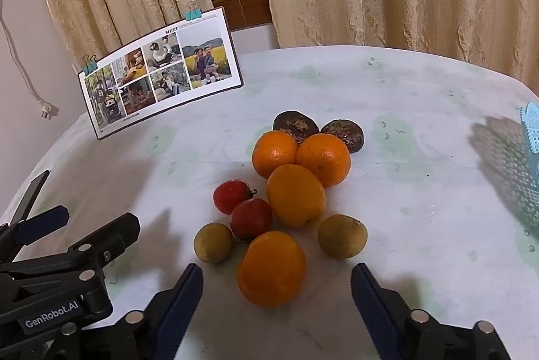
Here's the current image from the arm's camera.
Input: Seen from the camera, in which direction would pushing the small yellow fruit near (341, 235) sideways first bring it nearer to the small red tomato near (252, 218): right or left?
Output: left
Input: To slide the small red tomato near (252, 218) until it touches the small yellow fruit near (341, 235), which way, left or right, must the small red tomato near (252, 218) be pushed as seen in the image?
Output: right
